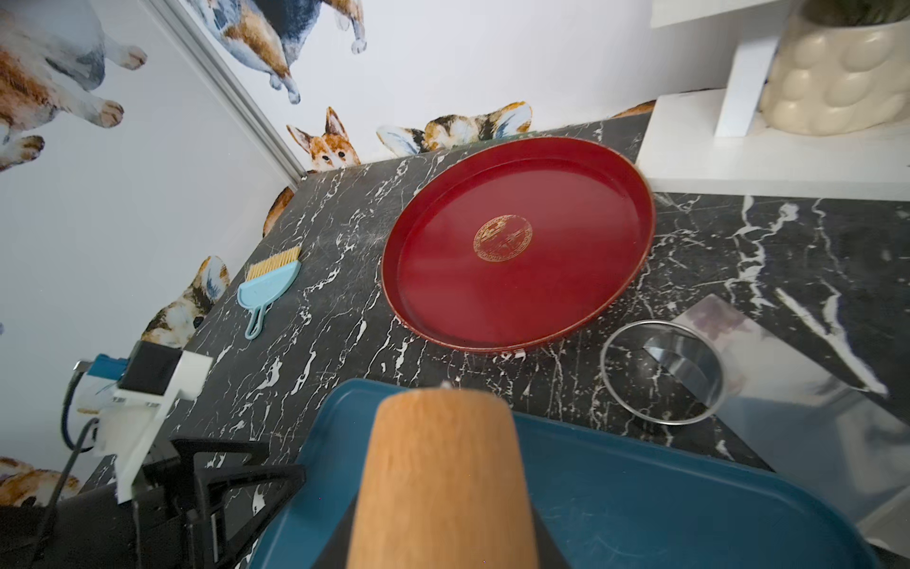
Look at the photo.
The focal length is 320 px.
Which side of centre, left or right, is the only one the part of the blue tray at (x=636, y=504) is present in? Right.
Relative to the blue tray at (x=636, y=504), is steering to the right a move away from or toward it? Toward.
